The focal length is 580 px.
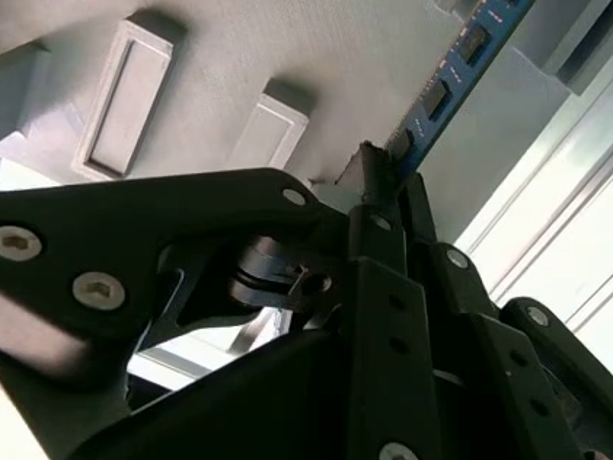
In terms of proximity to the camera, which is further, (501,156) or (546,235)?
(546,235)

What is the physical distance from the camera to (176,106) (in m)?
0.20

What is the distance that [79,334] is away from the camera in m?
0.07

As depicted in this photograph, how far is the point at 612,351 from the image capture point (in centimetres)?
24.8

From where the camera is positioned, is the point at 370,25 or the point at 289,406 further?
the point at 370,25

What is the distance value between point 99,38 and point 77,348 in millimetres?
147

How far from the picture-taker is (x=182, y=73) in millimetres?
194

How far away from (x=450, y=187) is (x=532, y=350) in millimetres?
116

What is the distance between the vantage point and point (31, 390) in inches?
2.87

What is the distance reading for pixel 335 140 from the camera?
0.662 feet

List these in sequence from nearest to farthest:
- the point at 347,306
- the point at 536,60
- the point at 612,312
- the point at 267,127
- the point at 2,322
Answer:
the point at 2,322 → the point at 347,306 → the point at 536,60 → the point at 267,127 → the point at 612,312

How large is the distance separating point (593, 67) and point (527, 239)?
0.08 metres

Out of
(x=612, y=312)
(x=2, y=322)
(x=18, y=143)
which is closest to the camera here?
(x=2, y=322)

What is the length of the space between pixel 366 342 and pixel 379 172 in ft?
0.25

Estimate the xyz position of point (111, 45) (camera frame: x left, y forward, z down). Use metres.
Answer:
(0.064, 0.192, -0.060)

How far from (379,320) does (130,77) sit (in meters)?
0.14

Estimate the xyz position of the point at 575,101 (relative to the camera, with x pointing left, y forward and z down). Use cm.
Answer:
(-9.3, 19.3, -4.5)

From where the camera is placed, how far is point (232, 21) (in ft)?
0.60

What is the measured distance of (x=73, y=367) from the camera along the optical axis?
7.3 cm

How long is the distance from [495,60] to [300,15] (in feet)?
0.21

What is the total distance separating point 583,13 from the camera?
15.3 cm

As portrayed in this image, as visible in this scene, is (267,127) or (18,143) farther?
(18,143)

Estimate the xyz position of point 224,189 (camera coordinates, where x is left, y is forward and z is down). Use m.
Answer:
(0.015, 0.110, -0.008)
